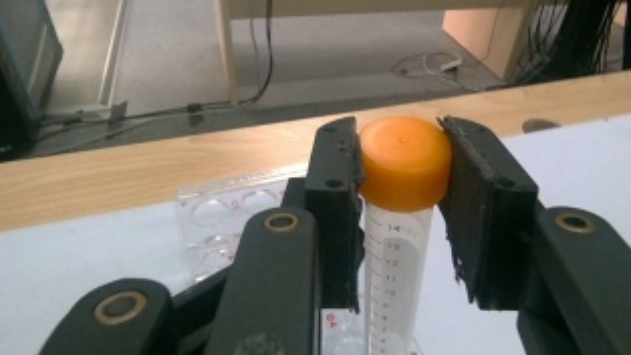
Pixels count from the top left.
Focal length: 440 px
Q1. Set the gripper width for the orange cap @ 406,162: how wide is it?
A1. 18 millimetres.

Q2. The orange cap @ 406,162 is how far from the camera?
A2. 89 millimetres.

